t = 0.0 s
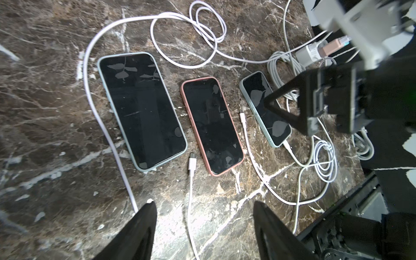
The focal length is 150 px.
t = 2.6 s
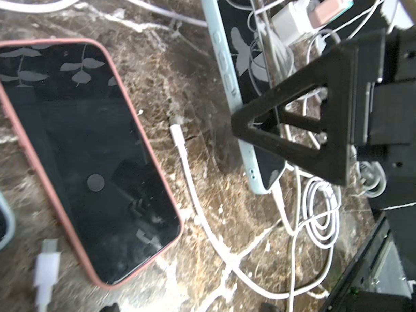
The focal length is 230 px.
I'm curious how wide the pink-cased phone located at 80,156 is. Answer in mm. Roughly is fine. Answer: The pink-cased phone located at 80,156 is roughly 75 millimetres across.
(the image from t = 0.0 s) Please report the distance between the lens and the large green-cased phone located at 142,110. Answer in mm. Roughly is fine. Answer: Seen from the camera, the large green-cased phone located at 142,110 lies at a depth of 199 millimetres.
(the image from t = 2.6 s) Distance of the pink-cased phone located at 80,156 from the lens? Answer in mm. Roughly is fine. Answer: The range from the camera to the pink-cased phone located at 80,156 is 146 millimetres.
